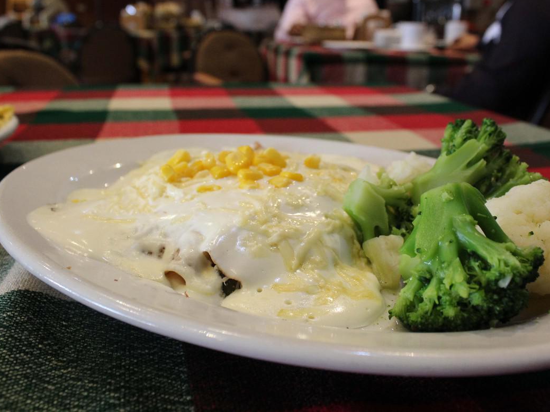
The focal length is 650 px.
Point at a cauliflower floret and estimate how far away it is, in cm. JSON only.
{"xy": [408, 168], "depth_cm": 30.9}
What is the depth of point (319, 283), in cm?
26.3
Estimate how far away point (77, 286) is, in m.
0.239
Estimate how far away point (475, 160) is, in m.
0.296
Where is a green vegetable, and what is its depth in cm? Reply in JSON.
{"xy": [449, 167], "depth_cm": 29.7}
